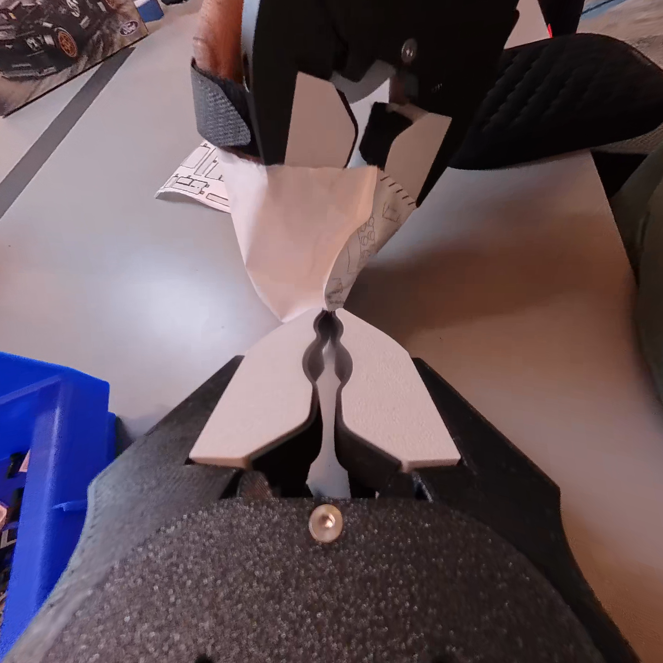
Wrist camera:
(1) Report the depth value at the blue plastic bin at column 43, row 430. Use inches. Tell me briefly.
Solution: Roughly 5.0 inches from the viewpoint.
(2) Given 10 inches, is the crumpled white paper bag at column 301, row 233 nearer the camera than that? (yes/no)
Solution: yes
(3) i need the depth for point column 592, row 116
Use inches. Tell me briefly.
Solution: The camera is 7.8 inches from point column 592, row 116.
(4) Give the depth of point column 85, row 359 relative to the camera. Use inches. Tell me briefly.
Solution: About 8.0 inches from the camera.
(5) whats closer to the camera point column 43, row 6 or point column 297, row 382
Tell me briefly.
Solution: That's point column 297, row 382.
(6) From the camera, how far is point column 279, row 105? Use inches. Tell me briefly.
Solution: Maybe 3.6 inches.
